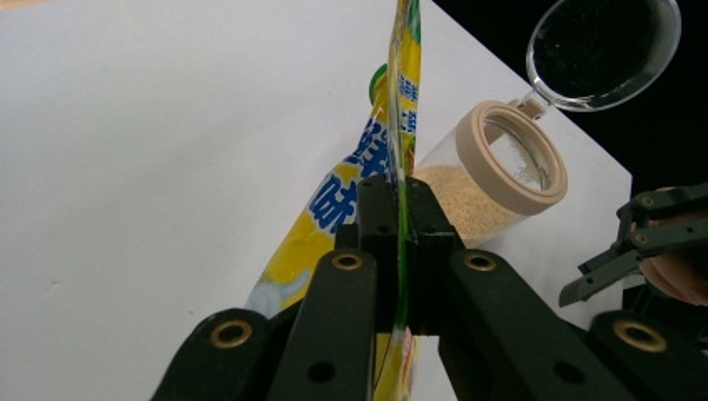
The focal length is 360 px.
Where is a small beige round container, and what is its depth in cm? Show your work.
Position in the image: (493, 171)
Opposite edges: (462, 119), (516, 221)
Apparent size = √((516 − 462)² + (221 − 119)²) = 115 px
Physical size ≈ 7.2 cm
Distance = focal length × physical size ÷ apparent size = 360 × 7.2 ÷ 115 = 22.5 cm
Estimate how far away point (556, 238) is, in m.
0.35
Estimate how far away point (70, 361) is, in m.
0.16
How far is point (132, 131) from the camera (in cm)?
22.3
